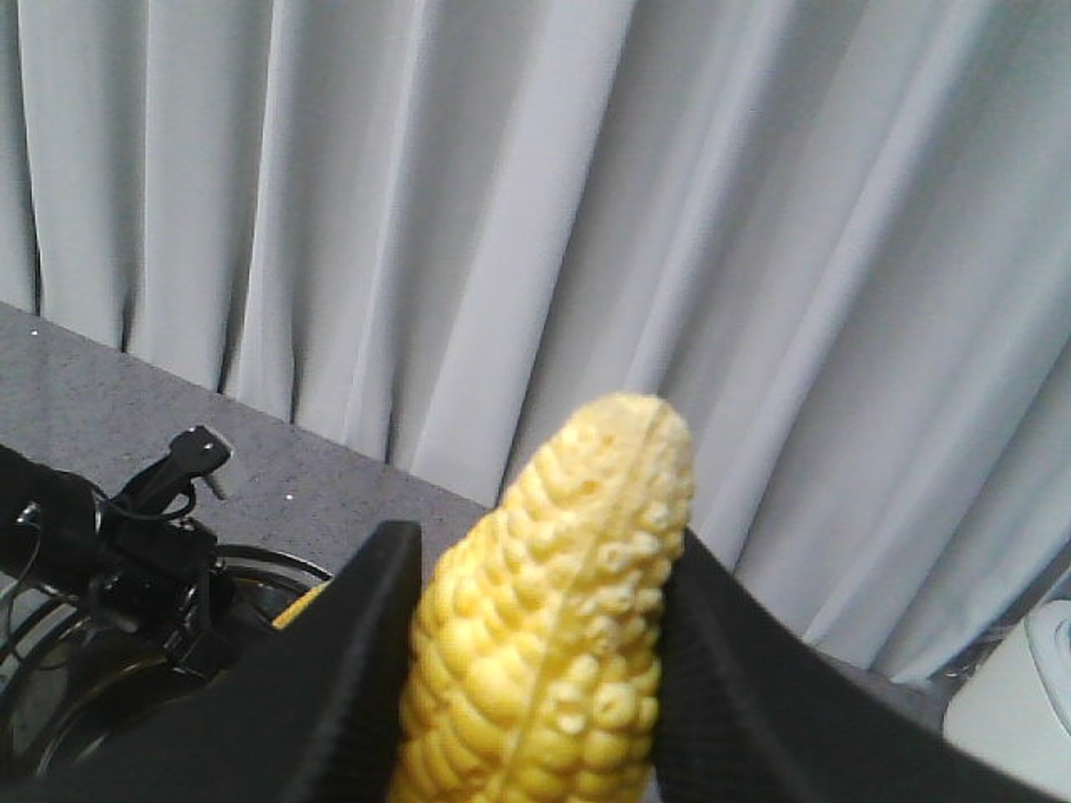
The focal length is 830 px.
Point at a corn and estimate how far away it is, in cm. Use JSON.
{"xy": [529, 703], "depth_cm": 8.9}
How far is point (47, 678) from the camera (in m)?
0.513
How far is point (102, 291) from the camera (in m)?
0.936
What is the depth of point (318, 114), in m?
0.750
